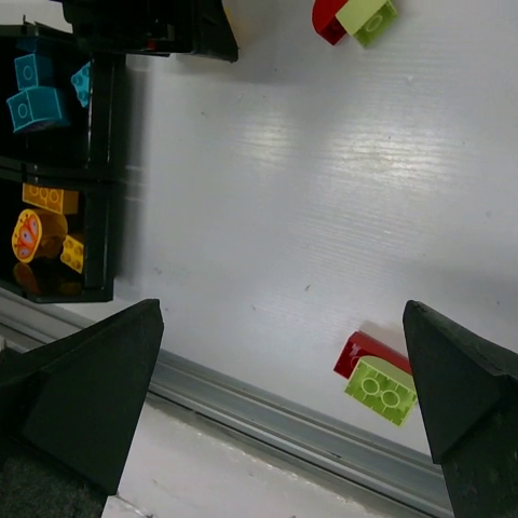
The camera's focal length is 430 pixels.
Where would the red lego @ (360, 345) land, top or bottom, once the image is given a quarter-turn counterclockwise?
Top.
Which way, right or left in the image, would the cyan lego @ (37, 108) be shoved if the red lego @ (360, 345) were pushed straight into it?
Left.
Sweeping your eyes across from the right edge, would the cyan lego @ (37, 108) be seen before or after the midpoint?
After.
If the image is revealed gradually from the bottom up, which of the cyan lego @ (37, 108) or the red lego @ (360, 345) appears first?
The red lego.
